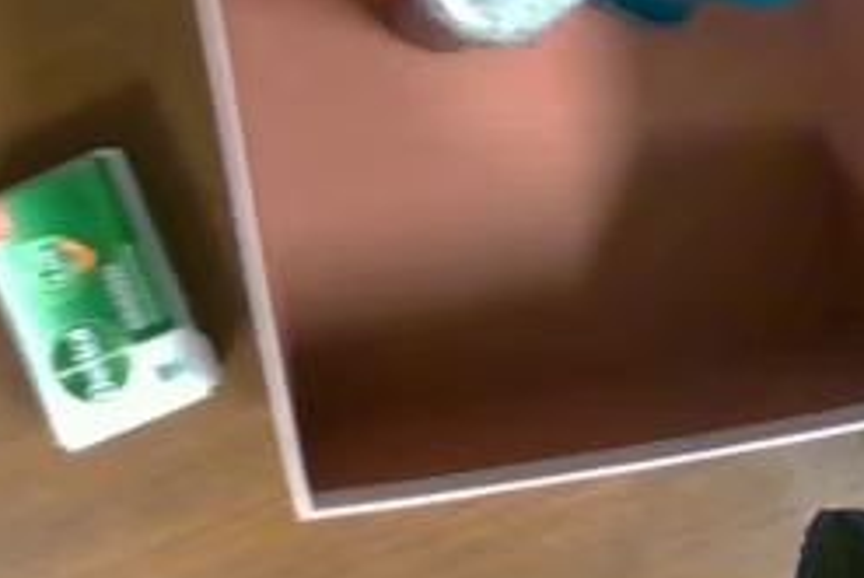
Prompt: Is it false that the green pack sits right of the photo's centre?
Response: yes

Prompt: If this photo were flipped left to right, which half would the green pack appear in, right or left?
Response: right

